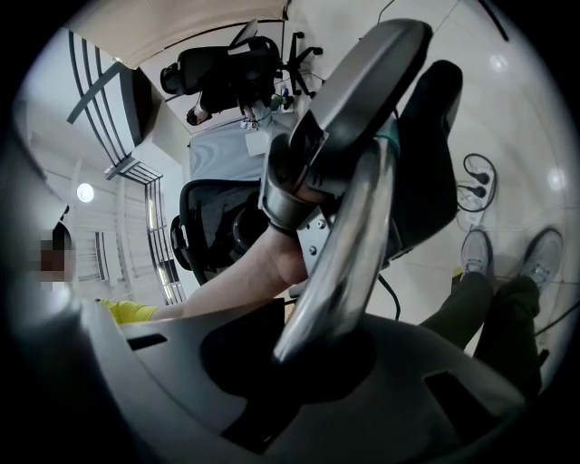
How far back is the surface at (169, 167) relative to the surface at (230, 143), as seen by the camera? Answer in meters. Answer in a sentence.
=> Along the optical axis, the surface at (169, 167) is offset behind the surface at (230, 143) by 0.61 meters.
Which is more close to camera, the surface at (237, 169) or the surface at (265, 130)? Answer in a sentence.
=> Of the surface at (237, 169) and the surface at (265, 130), the shallower in depth is the surface at (265, 130).
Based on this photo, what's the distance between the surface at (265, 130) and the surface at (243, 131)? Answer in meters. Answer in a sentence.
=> A straight line from the surface at (265, 130) to the surface at (243, 131) would be 0.91 meters long.
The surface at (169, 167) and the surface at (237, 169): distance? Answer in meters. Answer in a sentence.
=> Measured in 3D, the distance from the surface at (169, 167) to the surface at (237, 169) is 2.33 meters.
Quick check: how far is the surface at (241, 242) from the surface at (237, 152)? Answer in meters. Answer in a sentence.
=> From the surface at (241, 242) to the surface at (237, 152) it is 1.90 meters.
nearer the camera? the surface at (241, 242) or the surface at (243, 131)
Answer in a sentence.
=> Comparing the surface at (241, 242) with the surface at (243, 131), the nearer to the camera is the surface at (241, 242).
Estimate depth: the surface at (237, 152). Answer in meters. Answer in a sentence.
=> The distance between the lens and the surface at (237, 152) is 1.94 meters.
